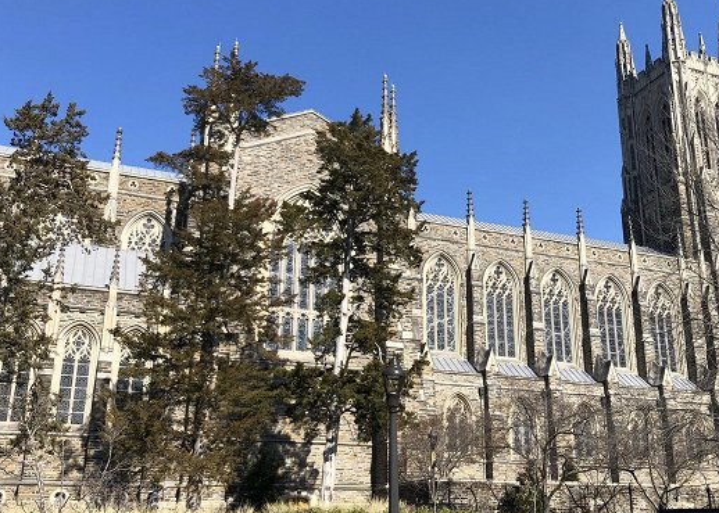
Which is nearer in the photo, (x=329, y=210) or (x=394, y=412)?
(x=394, y=412)

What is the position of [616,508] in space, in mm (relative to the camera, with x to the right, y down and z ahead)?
(9921, 9711, 26286)

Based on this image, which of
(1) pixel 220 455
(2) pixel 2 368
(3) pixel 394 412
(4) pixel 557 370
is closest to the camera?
(3) pixel 394 412

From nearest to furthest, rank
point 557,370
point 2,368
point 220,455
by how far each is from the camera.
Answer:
point 220,455 → point 2,368 → point 557,370

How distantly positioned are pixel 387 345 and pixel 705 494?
1555 cm

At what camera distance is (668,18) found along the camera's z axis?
53966 millimetres

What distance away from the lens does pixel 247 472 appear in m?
23.5

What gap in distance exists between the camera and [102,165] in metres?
33.4

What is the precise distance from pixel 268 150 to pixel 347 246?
7213mm

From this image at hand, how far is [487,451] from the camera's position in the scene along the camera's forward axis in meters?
27.9

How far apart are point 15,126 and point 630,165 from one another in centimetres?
4588

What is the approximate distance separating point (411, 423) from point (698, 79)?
34.1 metres

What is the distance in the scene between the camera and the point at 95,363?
2613cm

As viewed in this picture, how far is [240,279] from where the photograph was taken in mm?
22622

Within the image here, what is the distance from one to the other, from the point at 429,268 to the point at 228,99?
15.7 m

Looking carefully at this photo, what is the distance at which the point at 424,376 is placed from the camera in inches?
1160

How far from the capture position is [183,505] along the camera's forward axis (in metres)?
20.2

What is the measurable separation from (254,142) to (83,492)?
18.4 m

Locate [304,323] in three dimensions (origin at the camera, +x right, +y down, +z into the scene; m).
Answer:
(-2.21, 2.74, 28.34)

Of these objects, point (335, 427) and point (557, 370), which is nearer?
point (335, 427)

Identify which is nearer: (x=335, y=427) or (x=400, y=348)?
(x=335, y=427)

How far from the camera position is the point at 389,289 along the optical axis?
24.5 m

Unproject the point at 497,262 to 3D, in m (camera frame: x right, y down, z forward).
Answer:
(7.84, 0.36, 39.30)
